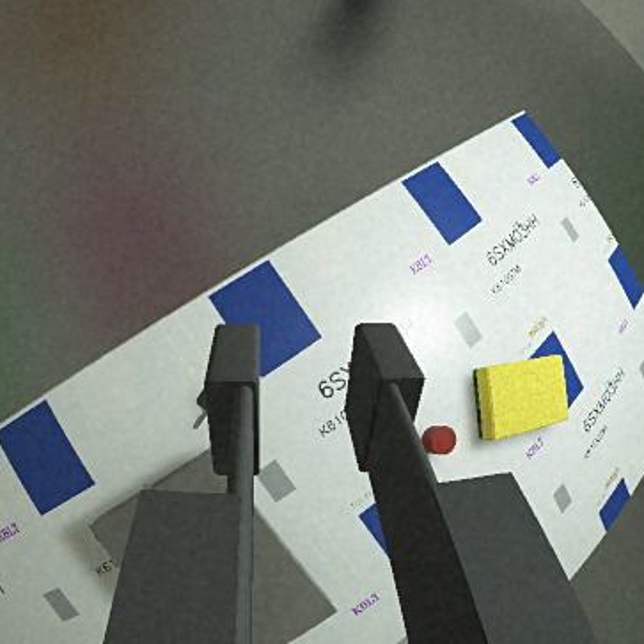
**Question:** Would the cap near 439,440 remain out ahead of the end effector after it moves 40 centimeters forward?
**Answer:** No

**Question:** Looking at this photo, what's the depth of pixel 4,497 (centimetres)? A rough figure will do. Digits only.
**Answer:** 31

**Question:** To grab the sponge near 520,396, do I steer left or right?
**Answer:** right

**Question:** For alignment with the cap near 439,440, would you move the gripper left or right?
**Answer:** right

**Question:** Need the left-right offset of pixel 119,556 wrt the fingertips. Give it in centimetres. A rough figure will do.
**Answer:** left: 13

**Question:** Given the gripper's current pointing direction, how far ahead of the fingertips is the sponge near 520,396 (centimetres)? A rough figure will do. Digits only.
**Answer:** 20

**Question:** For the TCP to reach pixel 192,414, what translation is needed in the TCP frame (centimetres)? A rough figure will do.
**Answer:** left: 7, then down: 18, then forward: 20

